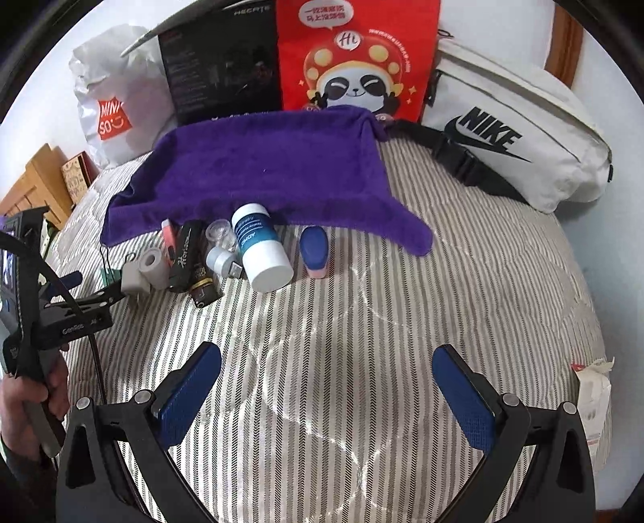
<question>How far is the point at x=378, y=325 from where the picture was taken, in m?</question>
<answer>approx. 0.188 metres</answer>
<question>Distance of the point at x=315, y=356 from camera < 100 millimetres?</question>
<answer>no</answer>
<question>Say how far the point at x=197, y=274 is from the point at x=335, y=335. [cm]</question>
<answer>approx. 13.1 centimetres</answer>
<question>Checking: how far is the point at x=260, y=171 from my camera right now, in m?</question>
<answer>approx. 0.281 metres</answer>
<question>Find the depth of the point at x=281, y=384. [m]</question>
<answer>approx. 0.164 metres</answer>
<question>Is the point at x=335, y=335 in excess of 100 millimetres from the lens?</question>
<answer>yes</answer>
